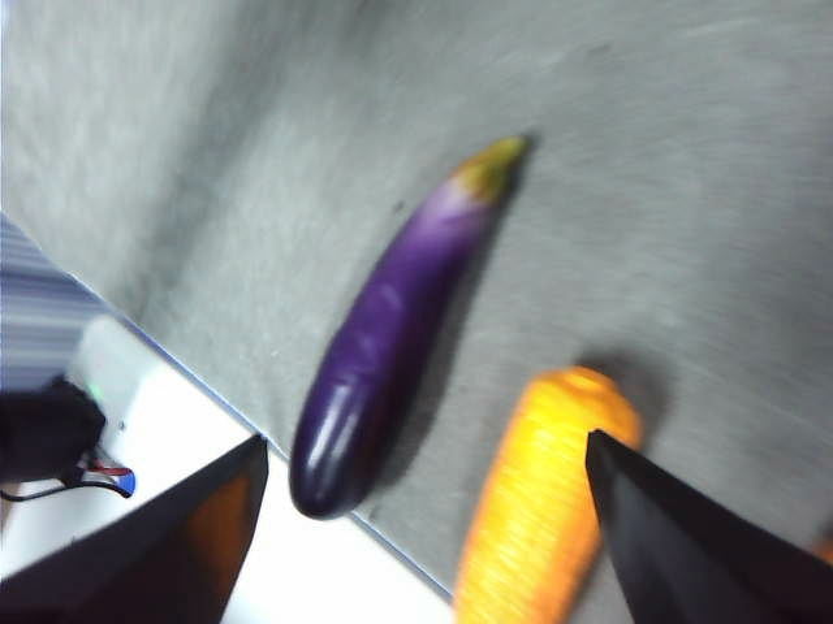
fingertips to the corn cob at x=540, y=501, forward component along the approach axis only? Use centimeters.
about 7.3 centimeters
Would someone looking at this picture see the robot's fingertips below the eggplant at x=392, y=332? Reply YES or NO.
YES
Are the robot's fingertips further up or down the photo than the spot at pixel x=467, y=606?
up
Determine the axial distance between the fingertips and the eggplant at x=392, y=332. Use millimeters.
about 133 millimeters
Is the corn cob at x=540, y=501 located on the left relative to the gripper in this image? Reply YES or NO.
NO
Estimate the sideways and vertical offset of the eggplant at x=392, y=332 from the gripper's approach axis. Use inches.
0.6 inches left; 1.2 inches down
